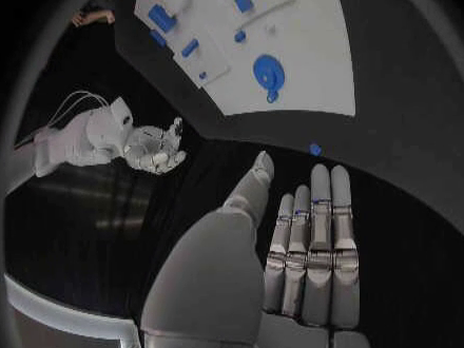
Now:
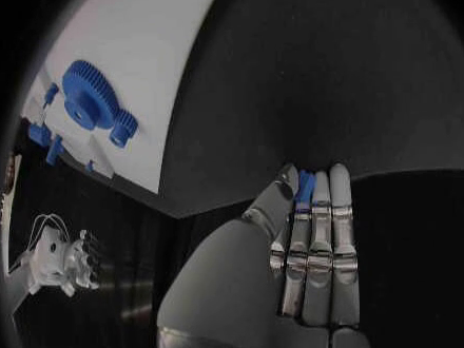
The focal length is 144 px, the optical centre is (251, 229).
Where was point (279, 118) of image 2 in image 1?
[331, 139]
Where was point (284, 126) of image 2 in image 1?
[331, 141]
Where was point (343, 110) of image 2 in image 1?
[350, 149]
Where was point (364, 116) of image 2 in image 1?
[355, 154]
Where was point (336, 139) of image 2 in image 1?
[345, 155]
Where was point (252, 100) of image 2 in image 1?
[327, 130]
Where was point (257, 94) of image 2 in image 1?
[330, 130]
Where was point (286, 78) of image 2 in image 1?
[339, 133]
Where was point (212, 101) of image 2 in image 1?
[315, 119]
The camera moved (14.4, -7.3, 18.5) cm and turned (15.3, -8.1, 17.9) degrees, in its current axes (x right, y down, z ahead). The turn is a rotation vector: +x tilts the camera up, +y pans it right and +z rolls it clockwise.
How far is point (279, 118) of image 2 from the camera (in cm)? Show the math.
Same point in image 1: (331, 139)
Lens distortion: too large to triangulate
Estimated depth ≈ 9.1 cm
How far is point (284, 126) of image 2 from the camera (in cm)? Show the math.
Same point in image 1: (331, 141)
Lens distortion: too large to triangulate
Estimated depth ≈ 9.6 cm
